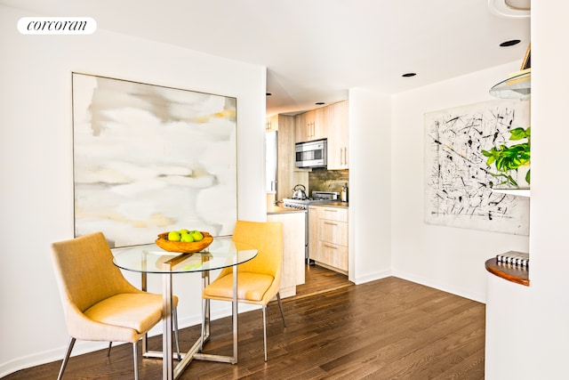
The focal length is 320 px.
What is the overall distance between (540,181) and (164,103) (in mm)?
2678

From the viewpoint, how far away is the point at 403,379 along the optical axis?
82.9 inches

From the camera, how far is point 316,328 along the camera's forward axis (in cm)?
283

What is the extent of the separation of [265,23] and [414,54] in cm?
151

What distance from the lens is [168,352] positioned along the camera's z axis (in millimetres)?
1908

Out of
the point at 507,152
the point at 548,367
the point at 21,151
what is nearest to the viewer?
the point at 548,367

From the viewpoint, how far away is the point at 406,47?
9.30 ft

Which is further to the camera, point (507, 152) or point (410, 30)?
point (410, 30)

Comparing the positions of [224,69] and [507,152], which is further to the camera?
[224,69]

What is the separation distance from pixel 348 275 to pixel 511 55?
119 inches

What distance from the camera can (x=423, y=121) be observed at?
4.04m

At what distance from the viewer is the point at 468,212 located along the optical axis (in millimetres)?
3580

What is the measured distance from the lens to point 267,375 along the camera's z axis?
2.14m

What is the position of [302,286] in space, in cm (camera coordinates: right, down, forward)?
(23, 123, 404)

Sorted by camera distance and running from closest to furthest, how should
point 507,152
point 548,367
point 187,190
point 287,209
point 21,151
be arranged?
point 548,367 < point 507,152 < point 21,151 < point 187,190 < point 287,209

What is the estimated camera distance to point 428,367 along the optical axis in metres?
2.24

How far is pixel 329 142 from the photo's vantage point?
4.91 meters

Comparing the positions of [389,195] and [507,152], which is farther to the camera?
[389,195]

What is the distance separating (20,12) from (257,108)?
1951 mm

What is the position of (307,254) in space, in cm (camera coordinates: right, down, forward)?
(36, 102, 506)

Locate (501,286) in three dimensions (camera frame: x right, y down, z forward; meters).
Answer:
(1.12, 0.50, 1.63)

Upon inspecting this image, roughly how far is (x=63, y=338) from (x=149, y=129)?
174 centimetres

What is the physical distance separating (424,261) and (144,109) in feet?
12.0
